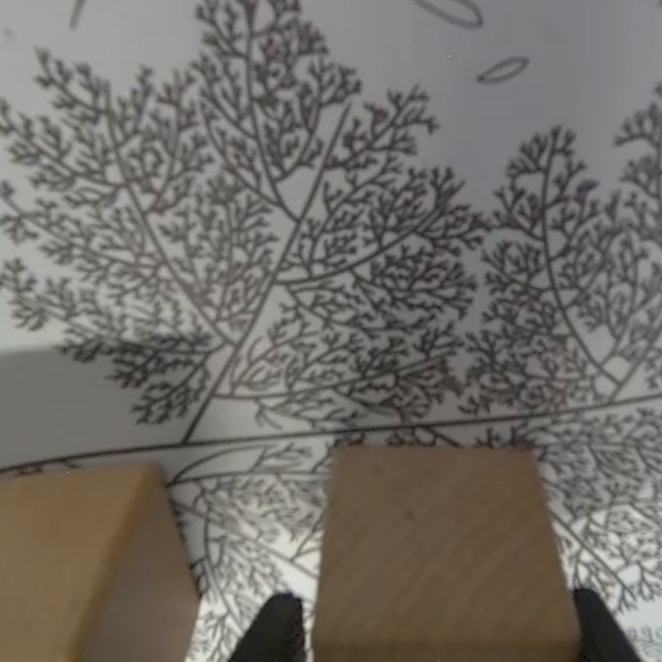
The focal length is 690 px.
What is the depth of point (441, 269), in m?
0.089
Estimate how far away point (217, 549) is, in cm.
10.7
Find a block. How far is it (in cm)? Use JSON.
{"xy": [444, 631], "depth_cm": 7.6}
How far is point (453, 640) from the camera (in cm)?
7.6
